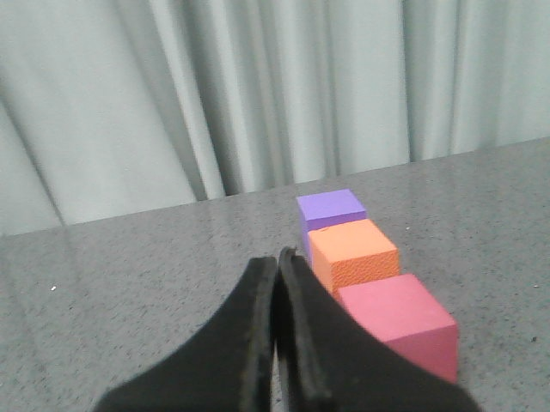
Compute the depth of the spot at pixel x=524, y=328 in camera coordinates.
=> 329 mm.
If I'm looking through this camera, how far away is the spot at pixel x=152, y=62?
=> 603 mm.
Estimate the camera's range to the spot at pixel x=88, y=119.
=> 594 mm.
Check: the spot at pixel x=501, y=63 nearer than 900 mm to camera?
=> Yes.
